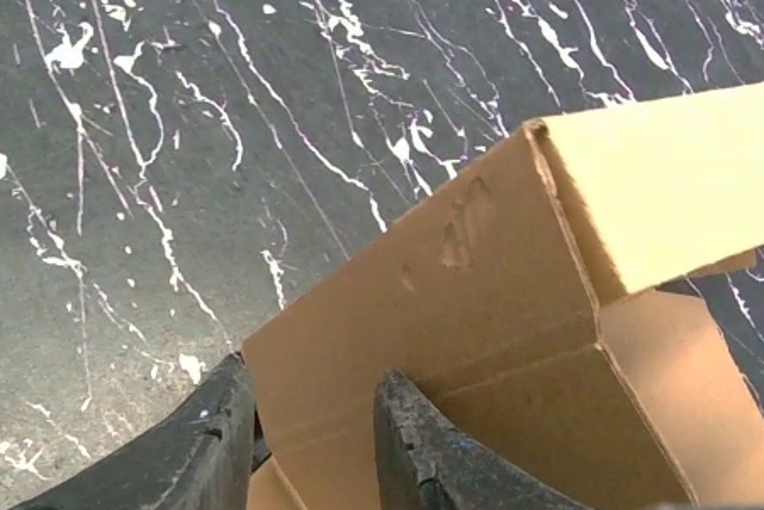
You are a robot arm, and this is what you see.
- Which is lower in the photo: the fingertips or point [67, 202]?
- The fingertips
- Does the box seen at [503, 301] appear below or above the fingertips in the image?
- Above
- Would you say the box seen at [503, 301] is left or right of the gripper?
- Right
